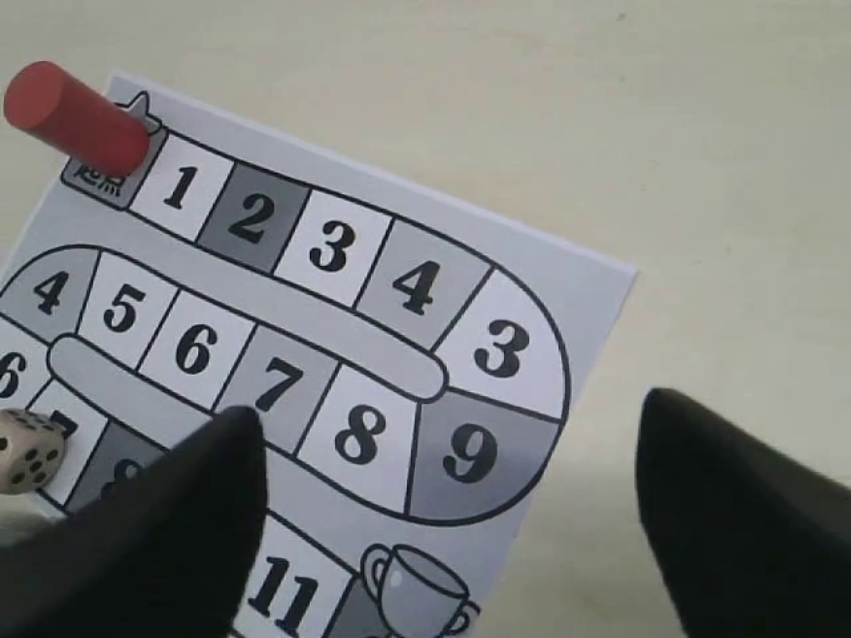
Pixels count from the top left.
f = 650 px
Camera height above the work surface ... 25 centimetres
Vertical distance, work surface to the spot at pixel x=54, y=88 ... 5 centimetres
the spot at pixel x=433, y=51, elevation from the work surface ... 0 centimetres
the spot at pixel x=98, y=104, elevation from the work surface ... 3 centimetres
